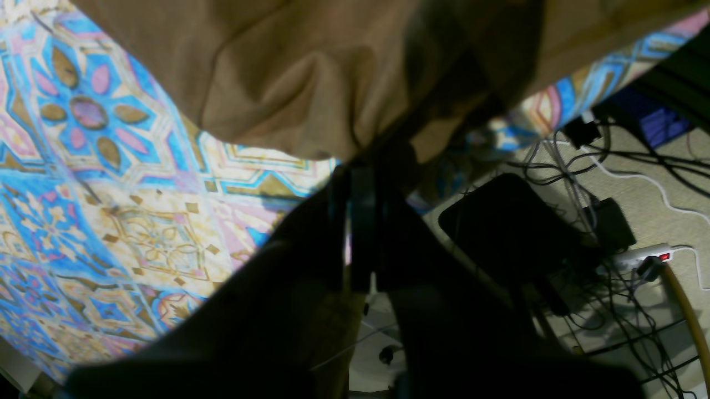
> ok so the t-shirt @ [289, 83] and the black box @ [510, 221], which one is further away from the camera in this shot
the black box
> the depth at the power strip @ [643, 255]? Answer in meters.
0.989 meters
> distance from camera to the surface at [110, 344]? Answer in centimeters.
30.2 centimeters
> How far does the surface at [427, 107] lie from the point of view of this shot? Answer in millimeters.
112 millimeters
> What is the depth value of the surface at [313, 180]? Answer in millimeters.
154 millimeters
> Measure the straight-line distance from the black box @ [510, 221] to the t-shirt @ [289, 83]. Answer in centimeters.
105.6 centimeters
